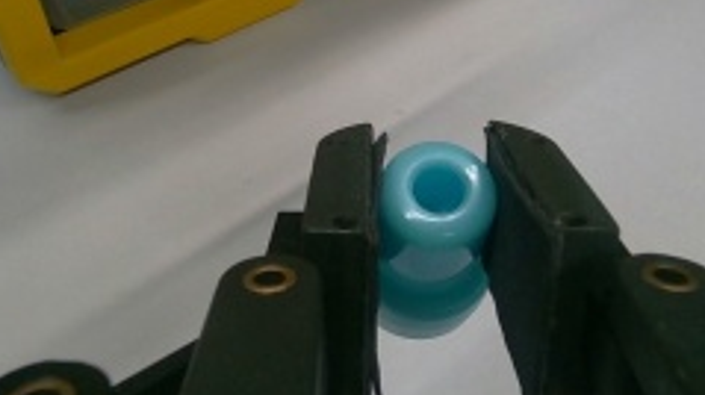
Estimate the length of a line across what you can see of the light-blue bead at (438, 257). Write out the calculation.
True size ≈ 2.9 cm
Endpoints: (438, 142), (438, 334)
Apparent size = 334 - 142 = 192 px
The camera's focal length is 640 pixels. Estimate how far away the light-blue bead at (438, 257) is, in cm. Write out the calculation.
Distance from the camera = focal length · true size / apparent size = 640 · 2.9 / 192 = 9.7 cm
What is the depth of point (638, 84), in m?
0.300
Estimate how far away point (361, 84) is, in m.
0.281
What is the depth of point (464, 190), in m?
0.094
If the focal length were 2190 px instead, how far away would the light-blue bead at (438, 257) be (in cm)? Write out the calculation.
Distance from the camera = focal length · true size / apparent size = 2190 · 2.9 / 192 = 33.1 cm
